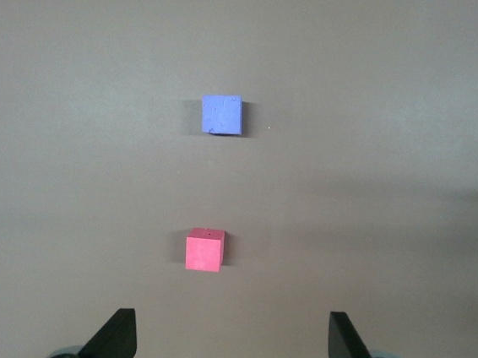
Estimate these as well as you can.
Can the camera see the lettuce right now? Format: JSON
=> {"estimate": false}
What depth does the camera see the purple-blue cube at, in centimetres? Format: JSON
=> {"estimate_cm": 52.4}
How wide do my fingers need to spread to hold the red-pink cube, in centimetres? Format: JSON
=> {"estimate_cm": 6.5}
